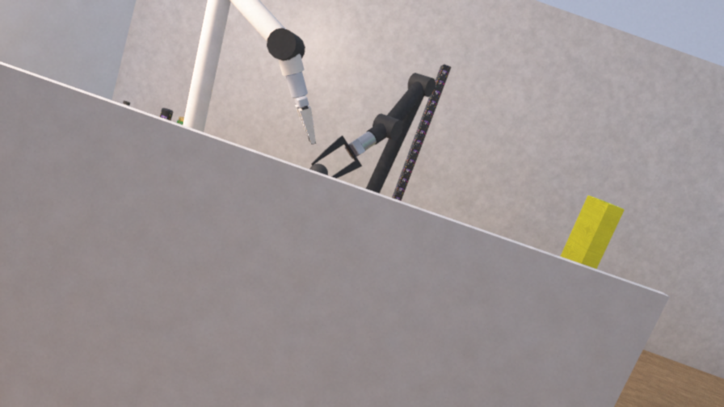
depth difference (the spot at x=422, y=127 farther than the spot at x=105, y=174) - 1.93 meters
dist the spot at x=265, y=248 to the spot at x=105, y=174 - 0.28 meters
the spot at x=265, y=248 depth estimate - 0.80 meters
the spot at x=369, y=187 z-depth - 1.69 meters
